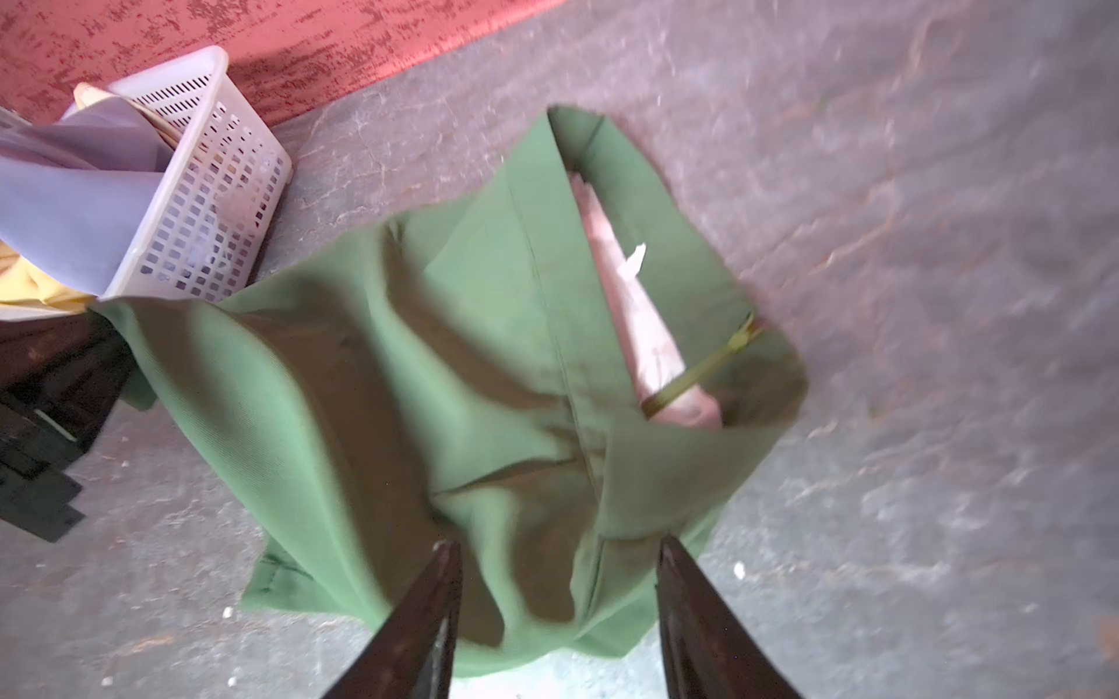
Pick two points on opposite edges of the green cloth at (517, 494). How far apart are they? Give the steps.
True size ≈ 30.2 cm
Edge pixels: (396, 216), (586, 652)
Size in the image = √((586 − 396)² + (652 − 216)²) = 476 px
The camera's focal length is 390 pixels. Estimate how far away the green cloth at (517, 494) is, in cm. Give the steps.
Depth = focal length × true size ÷ size in the image = 390 × 30.2 ÷ 476 = 24.7 cm
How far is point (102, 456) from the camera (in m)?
0.43
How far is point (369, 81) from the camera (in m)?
0.47
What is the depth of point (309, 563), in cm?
20.0
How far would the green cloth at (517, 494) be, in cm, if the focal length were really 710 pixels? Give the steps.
Depth = focal length × true size ÷ size in the image = 710 × 30.2 ÷ 476 = 45.0 cm
